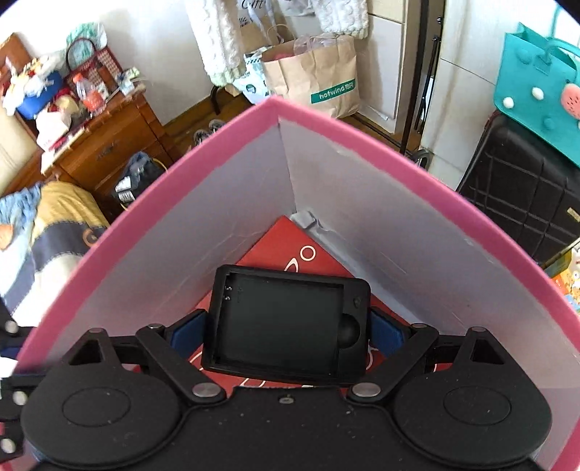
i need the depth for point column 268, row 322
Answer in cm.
13.0

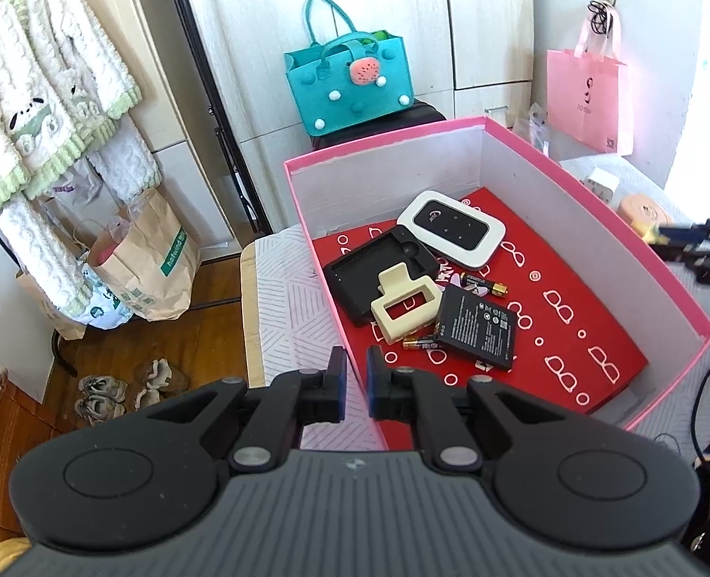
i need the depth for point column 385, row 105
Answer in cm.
80.7

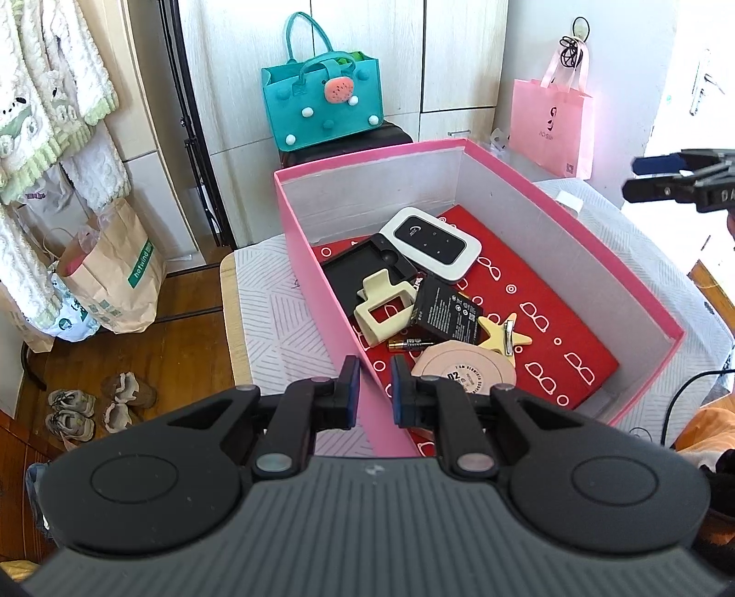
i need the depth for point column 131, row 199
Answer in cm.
95.0

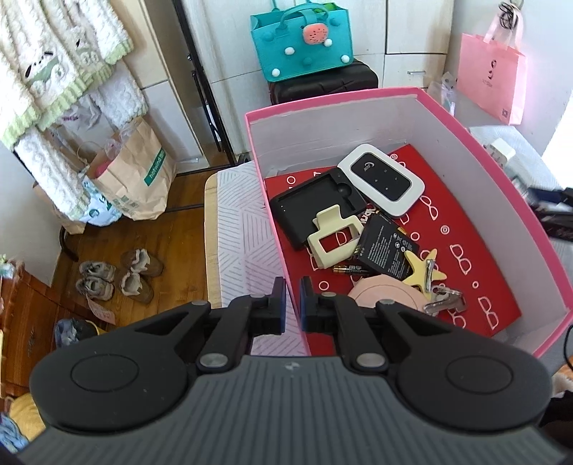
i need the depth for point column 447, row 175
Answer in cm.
26.2

